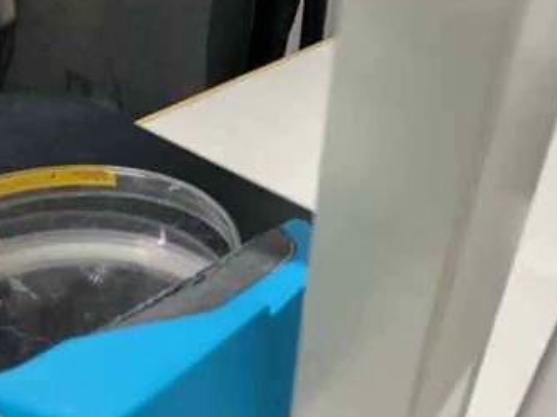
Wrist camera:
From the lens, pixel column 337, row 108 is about 10 centimetres away.
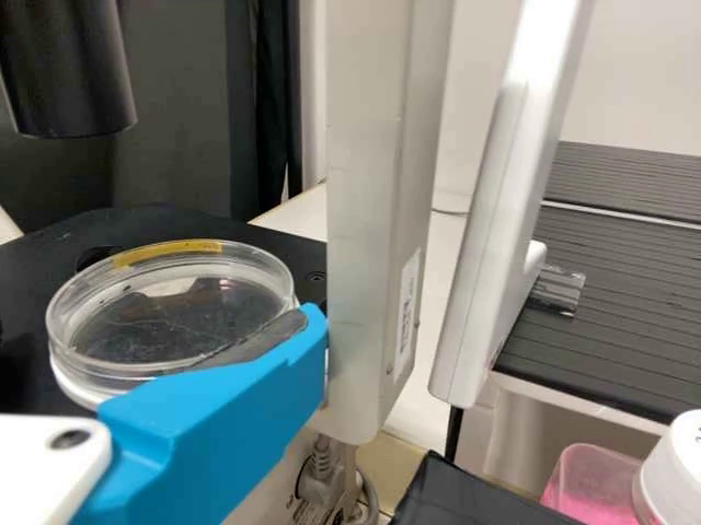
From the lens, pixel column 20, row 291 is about 23 centimetres away.
